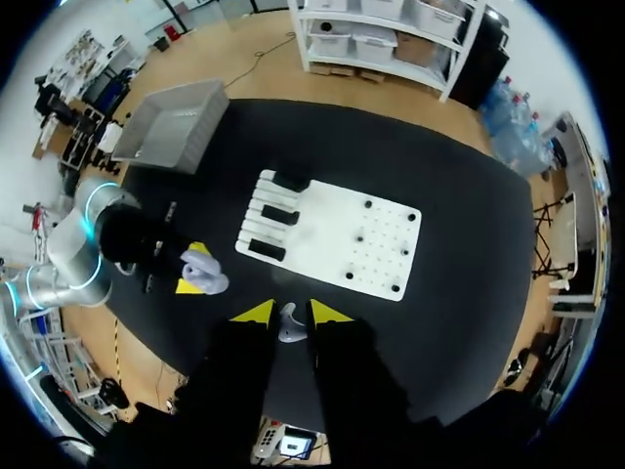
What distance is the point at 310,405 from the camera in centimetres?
28.5

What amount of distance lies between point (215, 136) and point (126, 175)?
0.347 m

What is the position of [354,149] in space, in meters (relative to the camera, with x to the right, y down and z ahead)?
(0.101, -0.146, 0.358)

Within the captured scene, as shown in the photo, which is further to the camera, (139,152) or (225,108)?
(139,152)

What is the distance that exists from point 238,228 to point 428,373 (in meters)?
0.460

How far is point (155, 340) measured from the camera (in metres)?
0.352

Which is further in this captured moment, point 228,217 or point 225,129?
point 225,129

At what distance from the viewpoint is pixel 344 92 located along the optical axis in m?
1.256

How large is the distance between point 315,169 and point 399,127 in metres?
0.204

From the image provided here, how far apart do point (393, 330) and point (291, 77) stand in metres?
1.775

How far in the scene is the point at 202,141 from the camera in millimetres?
393

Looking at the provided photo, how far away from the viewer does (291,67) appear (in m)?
1.388

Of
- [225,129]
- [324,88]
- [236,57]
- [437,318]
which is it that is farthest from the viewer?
[236,57]

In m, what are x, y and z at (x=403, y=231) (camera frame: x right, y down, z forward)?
(0.172, 0.005, 0.313)

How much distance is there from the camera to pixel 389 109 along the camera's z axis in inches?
46.23

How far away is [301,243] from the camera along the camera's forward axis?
0.336 m

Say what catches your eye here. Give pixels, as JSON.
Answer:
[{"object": "small white earbud", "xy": [289, 325]}]

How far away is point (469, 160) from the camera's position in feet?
1.037
